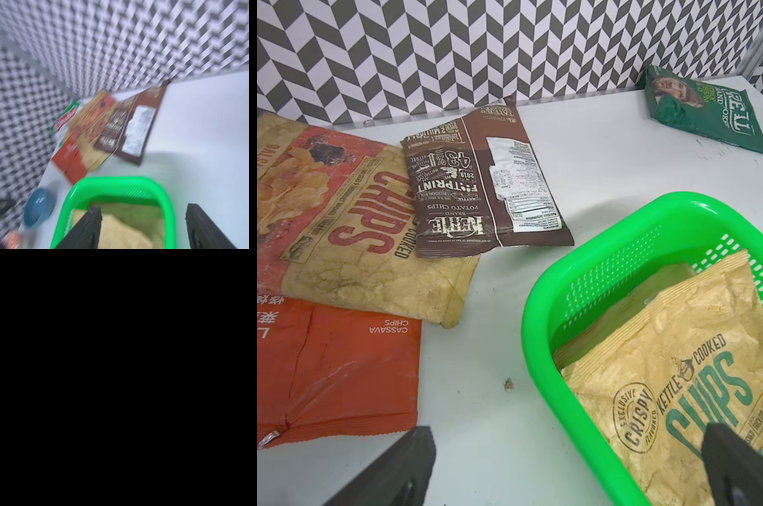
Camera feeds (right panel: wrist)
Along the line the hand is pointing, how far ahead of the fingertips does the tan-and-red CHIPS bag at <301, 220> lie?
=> about 7.5 inches
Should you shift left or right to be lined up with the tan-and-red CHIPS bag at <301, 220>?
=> left
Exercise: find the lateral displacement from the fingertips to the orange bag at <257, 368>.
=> 8.7 inches to the left
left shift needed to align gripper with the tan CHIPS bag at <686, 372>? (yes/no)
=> no
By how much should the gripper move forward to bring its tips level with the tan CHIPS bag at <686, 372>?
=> about 4.9 inches
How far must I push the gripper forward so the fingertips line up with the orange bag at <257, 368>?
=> about 3.8 inches
